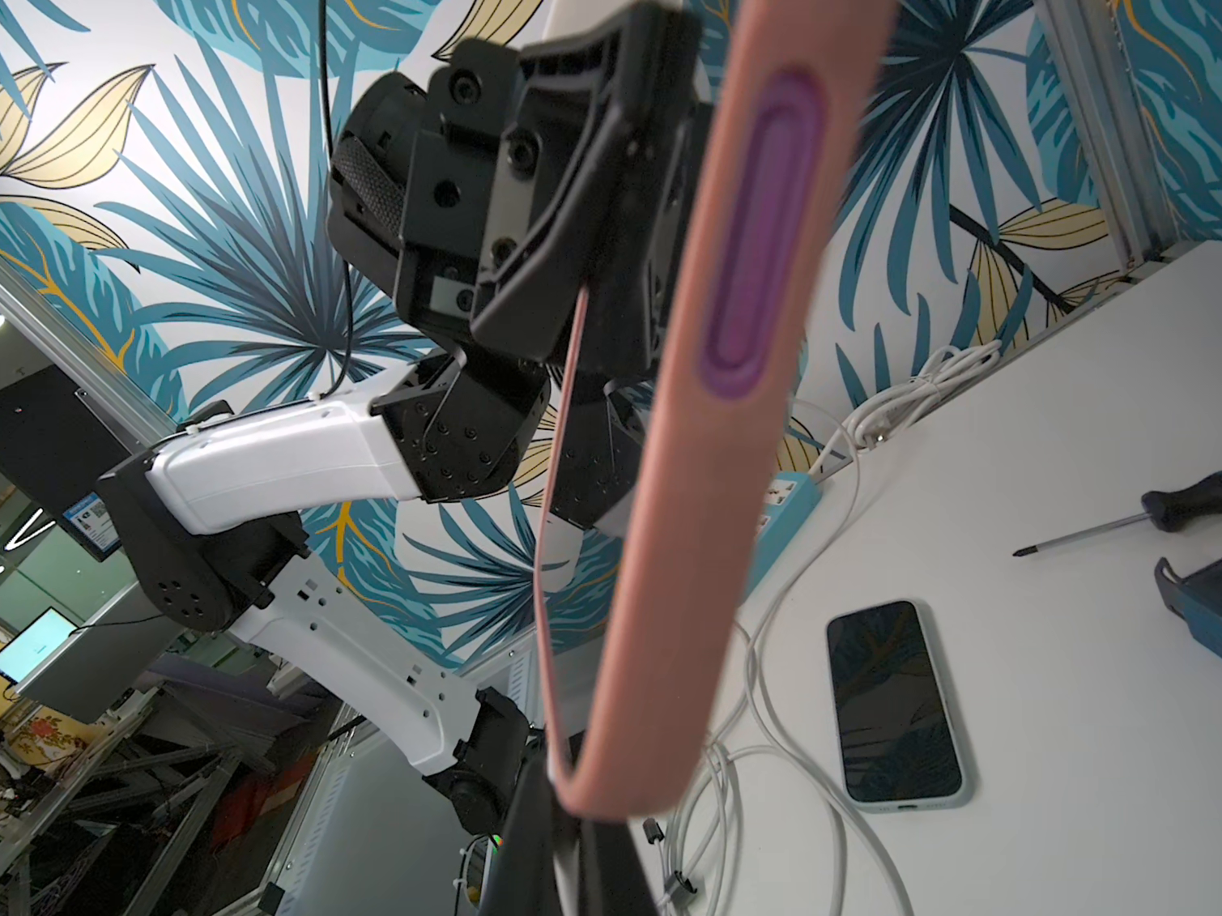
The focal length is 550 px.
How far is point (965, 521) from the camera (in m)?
0.46
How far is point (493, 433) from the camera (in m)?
0.24
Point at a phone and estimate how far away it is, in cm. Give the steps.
Position in the image: (902, 764)
Endpoints: (864, 609), (913, 808)
Apparent size = √((913 - 864)² + (808 - 609)²) = 205 px
Real size ≈ 14.5 cm
Depth = focal length · real size / apparent size = 550 · 14.5 / 205 = 38.9 cm
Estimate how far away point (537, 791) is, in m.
0.08
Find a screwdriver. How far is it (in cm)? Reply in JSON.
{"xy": [1167, 508], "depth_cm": 34.8}
